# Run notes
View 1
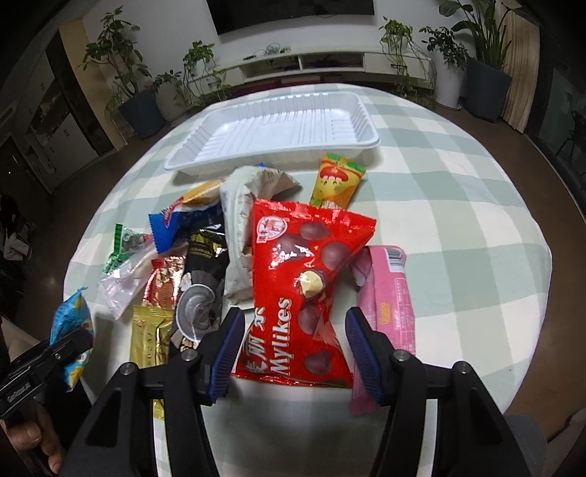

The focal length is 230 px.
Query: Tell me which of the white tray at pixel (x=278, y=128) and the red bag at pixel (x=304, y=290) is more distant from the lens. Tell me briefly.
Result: Looks like the white tray.
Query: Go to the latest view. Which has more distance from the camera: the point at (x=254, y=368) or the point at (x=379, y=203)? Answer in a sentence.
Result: That would be the point at (x=379, y=203).
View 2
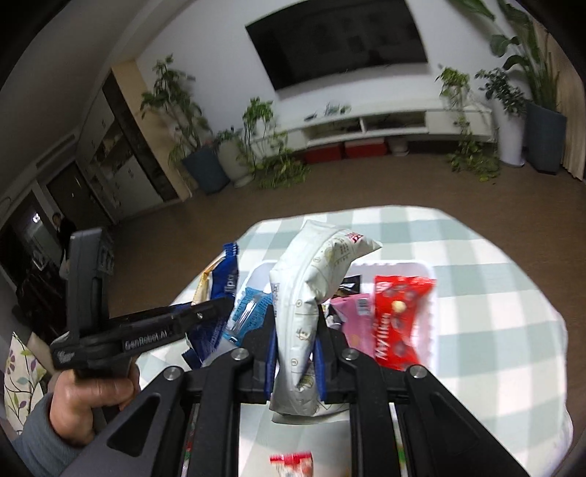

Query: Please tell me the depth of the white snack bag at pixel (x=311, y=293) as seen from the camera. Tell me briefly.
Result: Estimated at 9.6 cm.
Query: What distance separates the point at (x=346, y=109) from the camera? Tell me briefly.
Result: Looks like 153.0 cm.
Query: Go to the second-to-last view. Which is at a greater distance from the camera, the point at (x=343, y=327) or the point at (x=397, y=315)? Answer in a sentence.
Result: The point at (x=343, y=327) is more distant.
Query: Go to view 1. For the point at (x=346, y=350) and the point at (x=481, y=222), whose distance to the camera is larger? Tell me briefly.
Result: The point at (x=481, y=222).
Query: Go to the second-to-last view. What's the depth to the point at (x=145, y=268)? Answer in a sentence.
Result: It's 17.9 cm away.
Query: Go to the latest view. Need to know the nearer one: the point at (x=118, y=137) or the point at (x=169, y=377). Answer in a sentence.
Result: That would be the point at (x=169, y=377).
